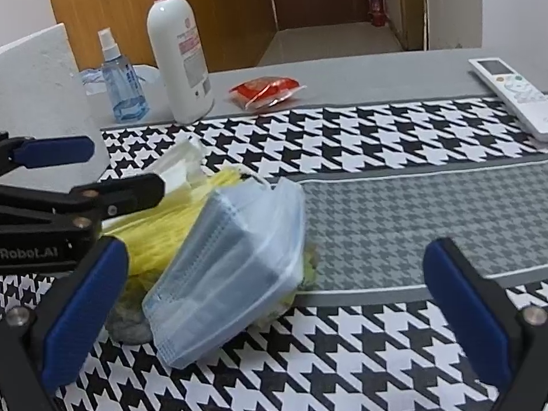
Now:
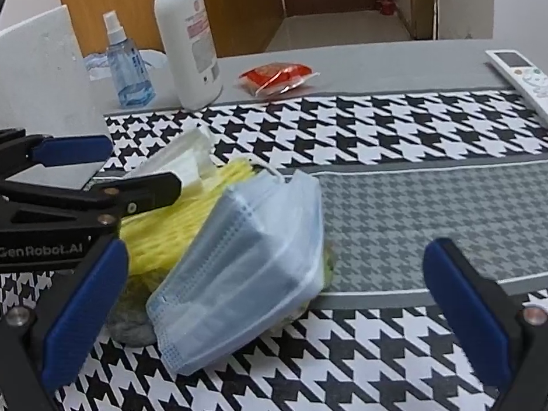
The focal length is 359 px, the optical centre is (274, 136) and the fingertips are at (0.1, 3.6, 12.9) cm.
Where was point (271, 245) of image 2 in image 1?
[254, 242]
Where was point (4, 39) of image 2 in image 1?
[5, 56]
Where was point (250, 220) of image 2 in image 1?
[235, 219]
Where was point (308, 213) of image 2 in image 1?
[289, 214]
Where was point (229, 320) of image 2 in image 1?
[218, 313]
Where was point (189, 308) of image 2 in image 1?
[182, 304]
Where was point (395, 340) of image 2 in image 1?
[376, 334]
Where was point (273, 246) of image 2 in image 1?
[255, 243]
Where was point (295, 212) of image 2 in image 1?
[276, 213]
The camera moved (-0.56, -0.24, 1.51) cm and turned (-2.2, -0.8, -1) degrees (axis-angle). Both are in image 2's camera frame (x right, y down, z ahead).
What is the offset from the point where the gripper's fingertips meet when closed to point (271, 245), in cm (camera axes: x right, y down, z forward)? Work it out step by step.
In image 1: (254, 242)
Lens distortion: small
Corrected for the turn = (254, 242) rotated by (2.2, 0.8, 1) degrees = (258, 227)
Shift in y = 227 − 245 = -18 px
Pixels from centre = 227 − 136 = 91 px
Depth = (focal length × move down − pixels from centre × move ahead) ÷ shift = (359 × (-0.24) − 91 × 1.51) ÷ (-18) = (-86.16 − 137.41) ÷ (-18) = -223.57 ÷ (-18) = 12.4 cm
Right of the camera = (x − centre x) × depth ÷ focal length = (271 − 274) × 12.4 ÷ 359 = -0.1 cm
Down from the camera = (y − centre y) × depth ÷ focal length = (245 − 136) × 12.4 ÷ 359 = 3.8 cm
Offset = (right, down, depth) − fingertips = (-0.1, 3.8, 12.4) − (0.1, 3.6, 12.9) = (-0.2, 0.2, -0.5) cm
Is that point where the fingertips would close? yes
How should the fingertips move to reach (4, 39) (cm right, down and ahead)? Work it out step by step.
In image 1: (5, 56)
Lens distortion: too large to triangulate
Depth by eye ≈ 20.9 cm
Right of the camera ≈ -20.7 cm
Down from the camera ≈ -7.4 cm
Offset = (right, down, depth) − fingertips = (-20.7, -7.4, 20.9) − (0.1, 3.6, 12.9) = (-20.8, -11.0, 8.0) cm
Is that point where the fingertips would close? no
